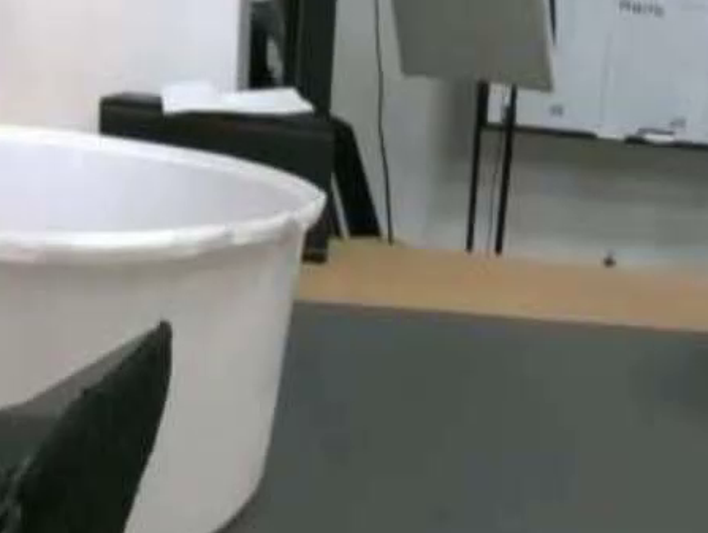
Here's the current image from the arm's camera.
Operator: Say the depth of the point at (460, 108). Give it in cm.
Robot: Estimated at 297.0cm.
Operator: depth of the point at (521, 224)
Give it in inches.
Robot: Maybe 121.1in.
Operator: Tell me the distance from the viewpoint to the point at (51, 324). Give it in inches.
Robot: Estimated at 8.5in.
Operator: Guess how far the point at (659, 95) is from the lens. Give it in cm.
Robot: Looks like 284.8cm.
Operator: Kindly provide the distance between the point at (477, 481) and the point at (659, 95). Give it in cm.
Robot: About 278.6cm apart.
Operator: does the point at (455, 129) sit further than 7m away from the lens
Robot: no
